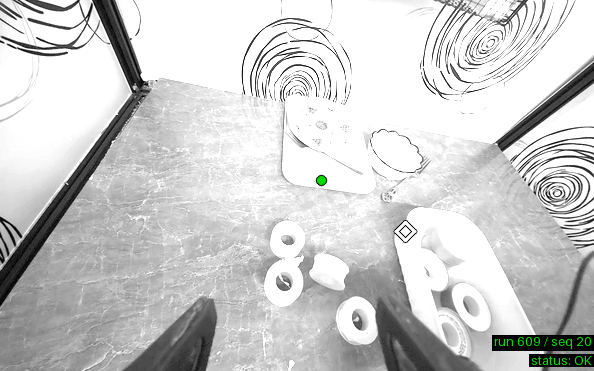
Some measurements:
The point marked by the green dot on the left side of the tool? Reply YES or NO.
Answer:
NO.
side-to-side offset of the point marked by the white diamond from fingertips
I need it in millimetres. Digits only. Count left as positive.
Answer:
-201
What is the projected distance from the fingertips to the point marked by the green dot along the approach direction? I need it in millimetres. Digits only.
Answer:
363
